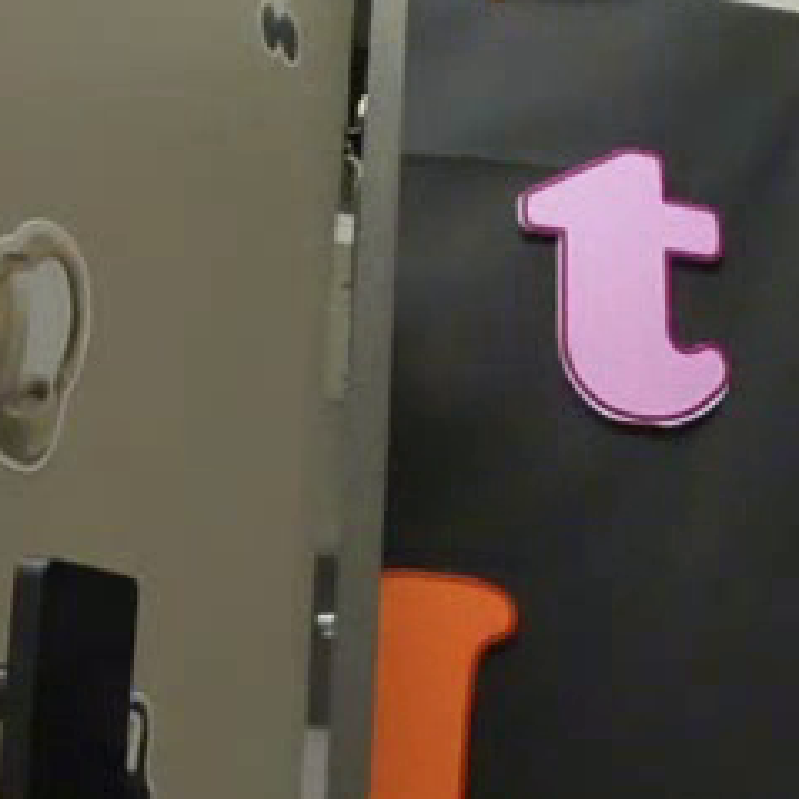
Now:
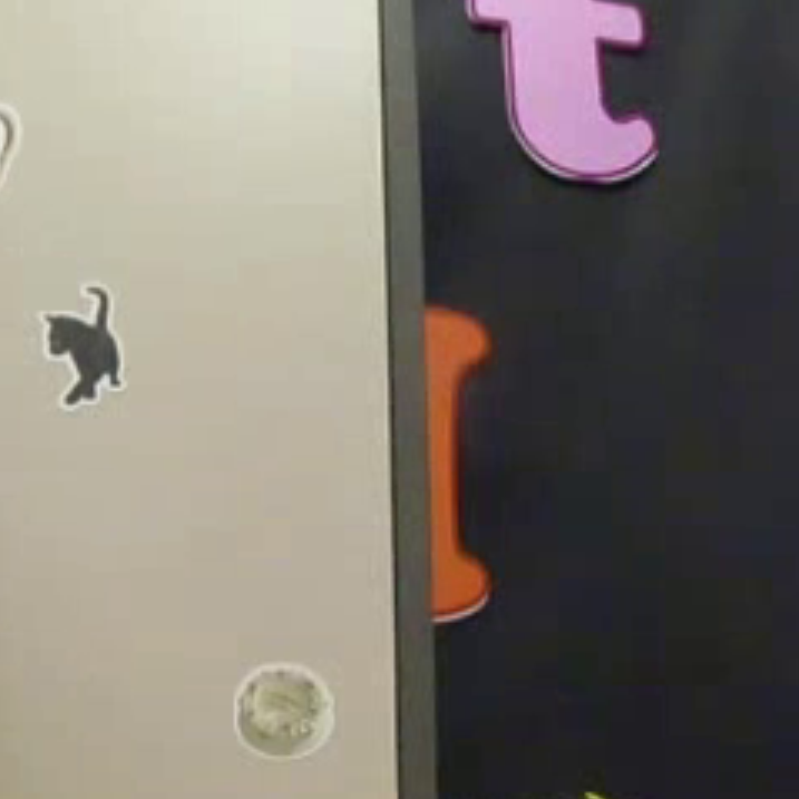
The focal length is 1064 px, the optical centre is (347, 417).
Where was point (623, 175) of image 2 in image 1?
[686, 418]
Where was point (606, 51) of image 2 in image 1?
[677, 266]
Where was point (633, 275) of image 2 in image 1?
[692, 542]
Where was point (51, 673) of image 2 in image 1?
out of view
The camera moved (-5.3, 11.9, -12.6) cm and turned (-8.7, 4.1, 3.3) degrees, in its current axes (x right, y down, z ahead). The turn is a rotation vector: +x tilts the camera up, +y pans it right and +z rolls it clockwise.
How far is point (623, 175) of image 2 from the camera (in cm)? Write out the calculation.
In image 1: (686, 418)
Lens distortion: too large to triangulate
Estimated depth ≈ 99.9 cm
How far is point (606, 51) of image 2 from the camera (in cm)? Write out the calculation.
In image 1: (677, 266)
Lens distortion: too large to triangulate
Estimated depth ≈ 102.8 cm
